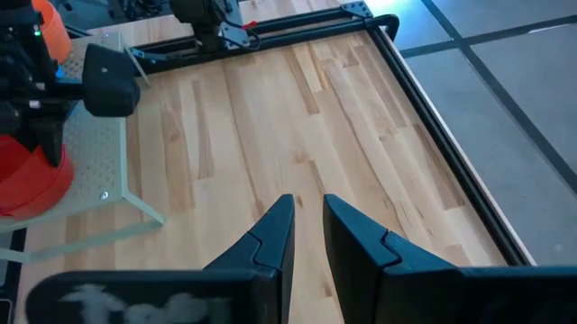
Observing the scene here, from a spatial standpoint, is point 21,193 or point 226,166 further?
point 226,166

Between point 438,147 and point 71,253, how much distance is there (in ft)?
2.133

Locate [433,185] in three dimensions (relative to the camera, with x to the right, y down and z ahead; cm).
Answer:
(25.4, 4.3, 50.8)

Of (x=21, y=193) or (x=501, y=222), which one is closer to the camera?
(x=21, y=193)

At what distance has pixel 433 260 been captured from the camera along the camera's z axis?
0.205 ft

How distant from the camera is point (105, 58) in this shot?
10.98 inches

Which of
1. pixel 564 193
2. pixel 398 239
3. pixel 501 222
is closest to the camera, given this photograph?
pixel 398 239

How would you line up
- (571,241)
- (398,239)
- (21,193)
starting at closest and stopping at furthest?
(398,239) < (21,193) < (571,241)

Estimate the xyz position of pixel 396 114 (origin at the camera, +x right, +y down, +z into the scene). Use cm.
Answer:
(21.6, -9.1, 58.0)

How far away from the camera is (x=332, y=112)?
1.913ft

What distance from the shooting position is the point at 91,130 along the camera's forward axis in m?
0.407

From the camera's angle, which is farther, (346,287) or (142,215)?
(142,215)

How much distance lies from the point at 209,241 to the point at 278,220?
41.9 cm

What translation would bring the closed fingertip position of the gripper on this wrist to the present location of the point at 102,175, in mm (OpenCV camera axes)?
(-247, 0, 265)

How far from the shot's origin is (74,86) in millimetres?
269

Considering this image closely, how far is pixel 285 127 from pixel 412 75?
0.961 ft

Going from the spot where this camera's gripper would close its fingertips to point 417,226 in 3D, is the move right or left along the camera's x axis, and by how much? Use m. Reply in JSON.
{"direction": "right", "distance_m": 0.202}

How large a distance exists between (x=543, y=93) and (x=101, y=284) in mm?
2255

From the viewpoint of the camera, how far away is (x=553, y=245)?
4.179 ft

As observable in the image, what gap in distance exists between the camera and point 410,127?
0.565 m

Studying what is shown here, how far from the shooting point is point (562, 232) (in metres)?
1.300

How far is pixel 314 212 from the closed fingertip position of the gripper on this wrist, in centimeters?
38.7

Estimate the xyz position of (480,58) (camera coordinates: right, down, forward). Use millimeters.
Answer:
(1202, -637, 1800)

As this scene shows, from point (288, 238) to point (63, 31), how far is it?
1.847 ft

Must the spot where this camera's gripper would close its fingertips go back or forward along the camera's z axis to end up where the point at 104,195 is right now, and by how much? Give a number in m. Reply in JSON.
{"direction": "forward", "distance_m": 0.251}

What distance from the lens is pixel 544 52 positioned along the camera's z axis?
71.60 inches

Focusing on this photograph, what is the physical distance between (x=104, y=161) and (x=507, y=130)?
72.50 inches
